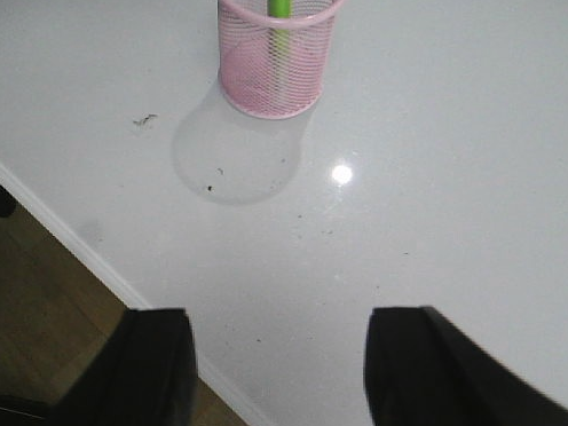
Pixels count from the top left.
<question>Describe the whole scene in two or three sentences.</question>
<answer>A shiny white tabletop fills most of the view, with a few dark specks and a bright light reflection on it. A pink mesh cup with something green inside stands near the top edge. Two dark, blurry gripper fingers reach in from the bottom, and a brown floor shows at the lower left.</answer>
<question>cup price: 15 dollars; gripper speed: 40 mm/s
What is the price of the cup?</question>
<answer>The cup costs 15 dollars.</answer>
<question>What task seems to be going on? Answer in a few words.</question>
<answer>Possibly reaching for the cup or its contents</answer>
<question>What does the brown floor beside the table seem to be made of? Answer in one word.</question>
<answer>Wood</answer>
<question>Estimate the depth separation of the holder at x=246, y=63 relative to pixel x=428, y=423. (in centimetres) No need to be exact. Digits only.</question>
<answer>29</answer>
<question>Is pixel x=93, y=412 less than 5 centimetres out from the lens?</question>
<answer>no</answer>
